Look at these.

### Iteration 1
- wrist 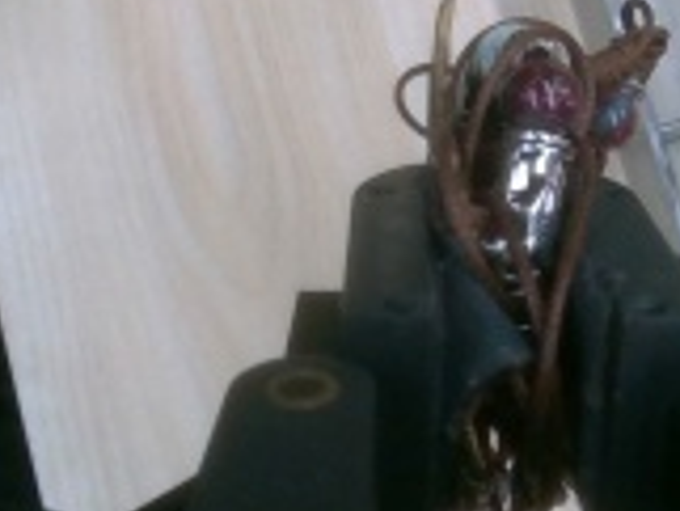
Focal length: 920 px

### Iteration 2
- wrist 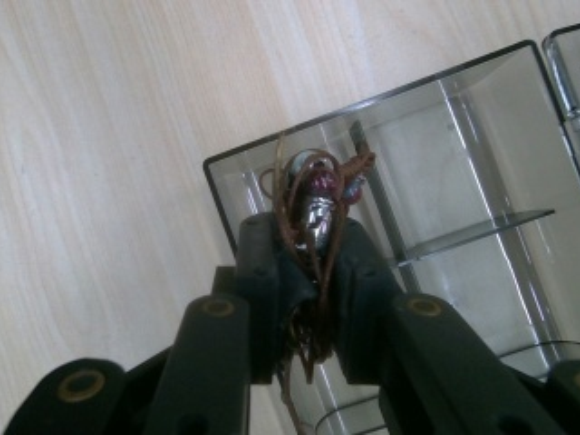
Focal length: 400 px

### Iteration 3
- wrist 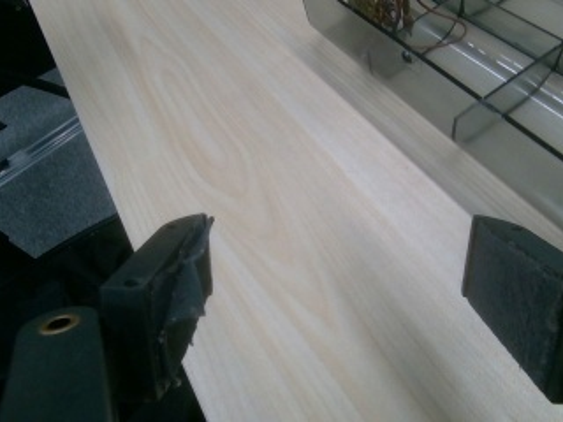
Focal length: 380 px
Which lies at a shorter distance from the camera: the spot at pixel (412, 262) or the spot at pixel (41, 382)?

the spot at pixel (41, 382)

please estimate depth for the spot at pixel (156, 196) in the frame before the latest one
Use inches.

7.4 in

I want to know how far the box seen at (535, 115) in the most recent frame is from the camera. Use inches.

6.7 in

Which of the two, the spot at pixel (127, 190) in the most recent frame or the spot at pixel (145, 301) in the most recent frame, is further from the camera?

the spot at pixel (127, 190) in the most recent frame

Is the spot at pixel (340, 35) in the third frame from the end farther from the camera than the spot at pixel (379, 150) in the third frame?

yes

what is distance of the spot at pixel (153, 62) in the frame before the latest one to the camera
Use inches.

7.4 in

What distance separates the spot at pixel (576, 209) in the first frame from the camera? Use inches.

3.4 in

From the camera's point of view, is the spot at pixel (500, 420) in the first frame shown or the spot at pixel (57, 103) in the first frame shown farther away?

the spot at pixel (57, 103) in the first frame shown

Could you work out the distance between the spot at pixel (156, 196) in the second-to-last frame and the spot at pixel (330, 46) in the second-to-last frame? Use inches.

4.3 in

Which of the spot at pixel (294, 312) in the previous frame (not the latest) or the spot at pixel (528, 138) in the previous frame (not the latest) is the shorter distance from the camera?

the spot at pixel (294, 312) in the previous frame (not the latest)

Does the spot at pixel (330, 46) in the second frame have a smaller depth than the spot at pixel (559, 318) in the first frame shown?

no

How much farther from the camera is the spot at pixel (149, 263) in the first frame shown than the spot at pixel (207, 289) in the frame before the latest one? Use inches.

1.6 in

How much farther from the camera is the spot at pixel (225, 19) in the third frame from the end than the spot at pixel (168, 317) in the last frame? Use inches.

6.2 in

